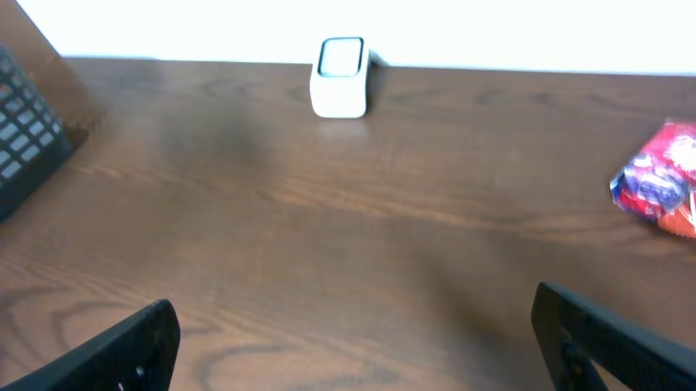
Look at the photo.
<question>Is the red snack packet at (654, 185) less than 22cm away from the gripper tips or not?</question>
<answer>No.</answer>
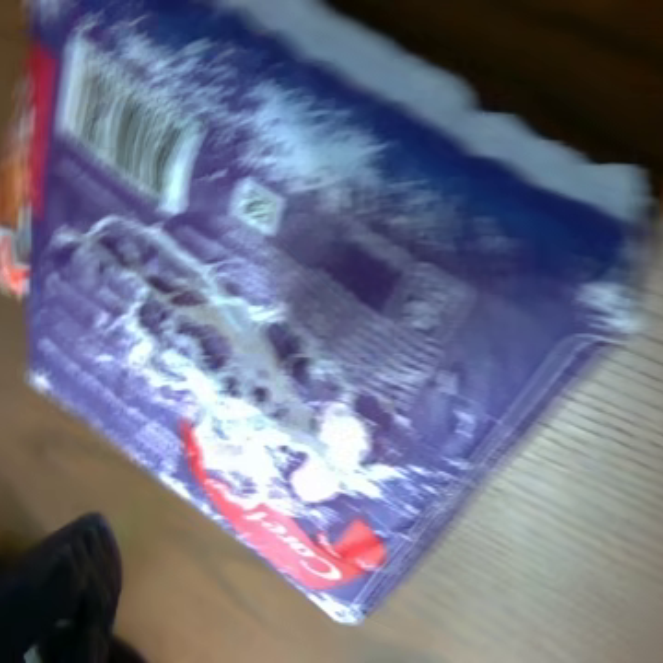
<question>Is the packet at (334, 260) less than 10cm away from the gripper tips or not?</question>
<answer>Yes.</answer>
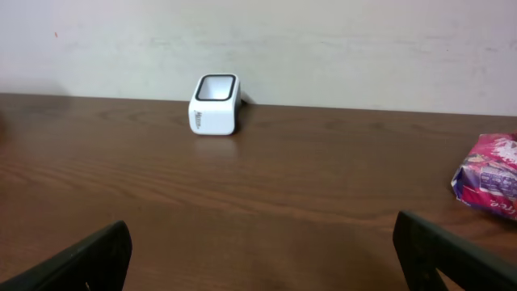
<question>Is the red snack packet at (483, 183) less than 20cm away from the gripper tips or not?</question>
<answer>No.</answer>
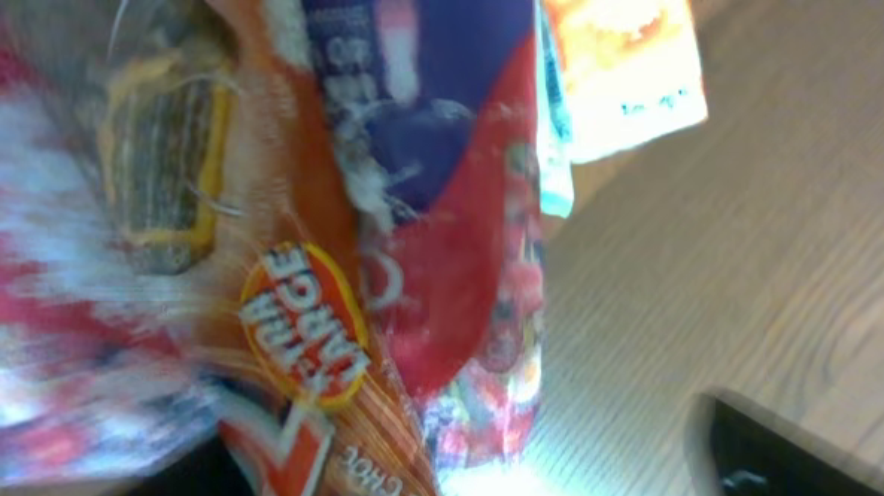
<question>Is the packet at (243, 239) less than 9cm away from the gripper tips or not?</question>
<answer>Yes.</answer>
